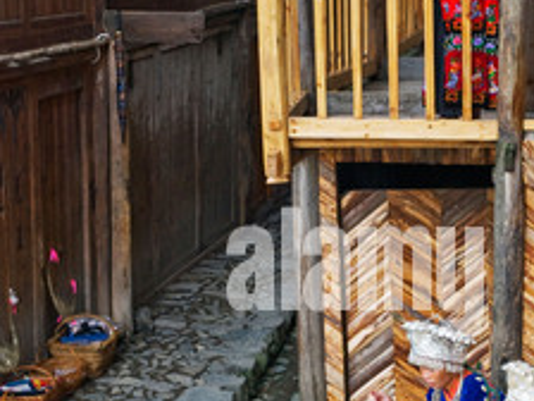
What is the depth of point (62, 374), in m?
10.605
